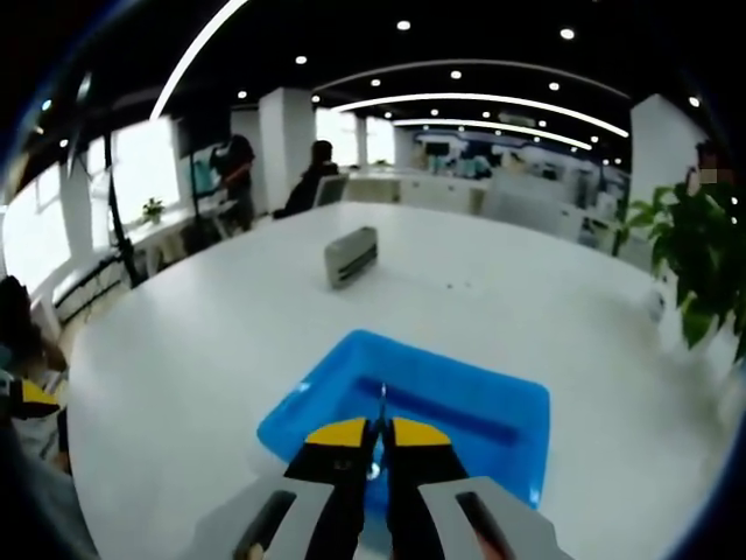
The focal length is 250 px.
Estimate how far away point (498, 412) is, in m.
0.165
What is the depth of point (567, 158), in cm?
318.0
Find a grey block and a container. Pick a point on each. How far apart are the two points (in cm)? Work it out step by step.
Grey block: pixel (351, 256), depth ≈ 37.2 cm
Container: pixel (478, 413), depth ≈ 17.5 cm
Gap across the image ≈ 20.0 cm
Depth gap = 37.2 − 17.5 = 19.7 cm
Straight-line distance = √(gap across the image² + depth gap²) = √(20.0² + 19.7²) = 28.1 cm
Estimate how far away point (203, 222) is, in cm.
152.7
